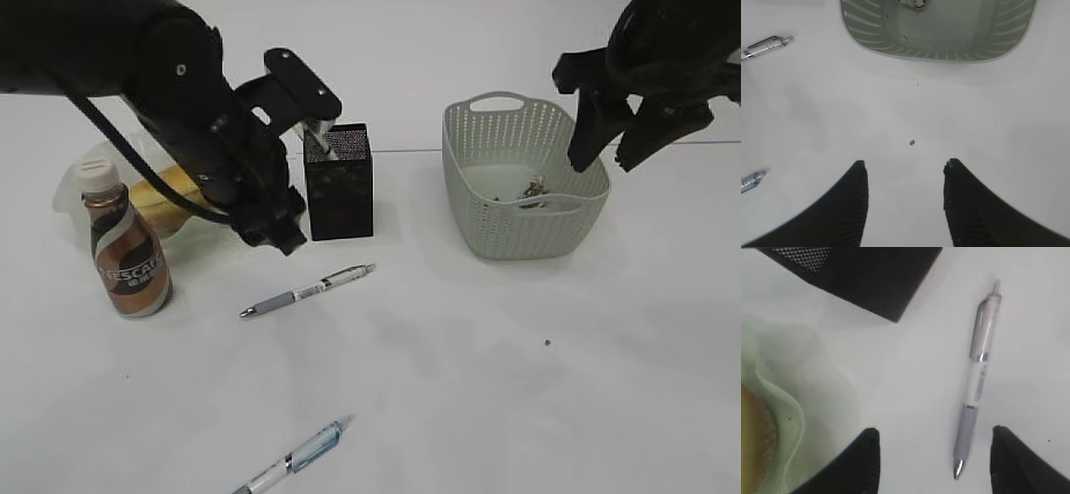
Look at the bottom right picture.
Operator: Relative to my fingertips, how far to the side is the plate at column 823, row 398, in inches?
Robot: 3.7 inches left, more or less.
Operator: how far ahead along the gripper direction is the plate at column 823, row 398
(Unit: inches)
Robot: Roughly 5.4 inches ahead of the tips.
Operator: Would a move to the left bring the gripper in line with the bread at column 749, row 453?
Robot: yes
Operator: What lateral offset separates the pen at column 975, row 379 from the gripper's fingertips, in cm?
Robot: 3.1 centimeters right, roughly.
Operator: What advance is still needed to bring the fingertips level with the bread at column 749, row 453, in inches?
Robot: Around 3.6 inches forward.
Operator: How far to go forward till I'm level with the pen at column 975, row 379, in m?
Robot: It's 0.105 meters.
